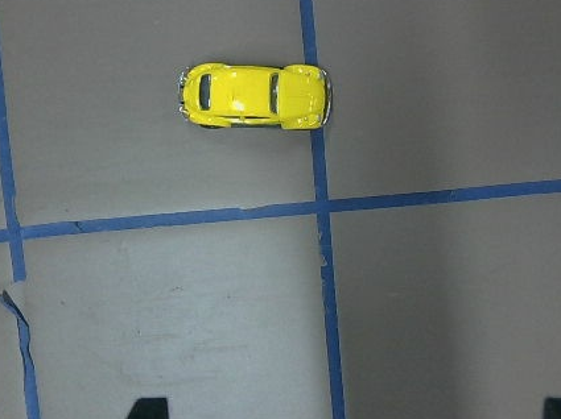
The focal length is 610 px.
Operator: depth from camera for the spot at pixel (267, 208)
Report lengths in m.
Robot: From the lens, the spot at pixel (267, 208) is about 0.479 m away.
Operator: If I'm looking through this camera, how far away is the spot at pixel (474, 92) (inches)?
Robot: Looking through the camera, the spot at pixel (474, 92) is about 18.3 in away.
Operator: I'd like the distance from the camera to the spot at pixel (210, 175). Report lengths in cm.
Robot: From the viewpoint of this photo, the spot at pixel (210, 175) is 47.9 cm away.
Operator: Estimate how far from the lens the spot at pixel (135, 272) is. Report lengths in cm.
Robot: Looking through the camera, the spot at pixel (135, 272) is about 48.7 cm away.
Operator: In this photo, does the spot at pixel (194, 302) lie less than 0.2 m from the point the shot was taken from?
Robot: nope
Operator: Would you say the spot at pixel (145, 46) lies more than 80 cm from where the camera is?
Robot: nope
